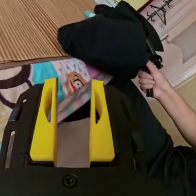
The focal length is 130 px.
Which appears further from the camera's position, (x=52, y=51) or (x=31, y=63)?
(x=52, y=51)

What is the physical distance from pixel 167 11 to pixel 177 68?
1.168 meters

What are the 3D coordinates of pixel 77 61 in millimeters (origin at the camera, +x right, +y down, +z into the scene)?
(-58, -106, 351)

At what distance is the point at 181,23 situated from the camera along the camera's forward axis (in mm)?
1926

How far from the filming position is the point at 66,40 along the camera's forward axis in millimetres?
306

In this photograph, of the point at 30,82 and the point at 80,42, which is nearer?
the point at 30,82

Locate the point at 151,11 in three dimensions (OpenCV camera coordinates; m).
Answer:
(1.134, -1.655, 2.042)

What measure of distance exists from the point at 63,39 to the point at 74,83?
4.93 inches

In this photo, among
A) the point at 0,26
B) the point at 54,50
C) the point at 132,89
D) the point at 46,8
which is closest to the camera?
the point at 0,26

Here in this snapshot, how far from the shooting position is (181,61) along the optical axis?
86.73 inches

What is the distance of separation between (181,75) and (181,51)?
48.5 cm

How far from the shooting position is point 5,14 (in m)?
0.230

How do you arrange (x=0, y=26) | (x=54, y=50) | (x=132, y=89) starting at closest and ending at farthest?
(x=0, y=26), (x=54, y=50), (x=132, y=89)

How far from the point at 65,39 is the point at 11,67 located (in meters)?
0.172

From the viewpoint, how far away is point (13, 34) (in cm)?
22.5

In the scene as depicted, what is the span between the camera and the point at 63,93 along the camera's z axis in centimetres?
27.4

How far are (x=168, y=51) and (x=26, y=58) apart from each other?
8.845 feet

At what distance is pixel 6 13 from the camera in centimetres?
23.3

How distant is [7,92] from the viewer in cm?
16.5

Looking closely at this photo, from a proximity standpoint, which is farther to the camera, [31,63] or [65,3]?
[65,3]

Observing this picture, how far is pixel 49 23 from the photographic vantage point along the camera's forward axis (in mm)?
355

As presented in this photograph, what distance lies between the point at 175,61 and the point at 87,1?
2.126 m

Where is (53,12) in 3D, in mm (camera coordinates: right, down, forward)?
(-176, -352, 418)
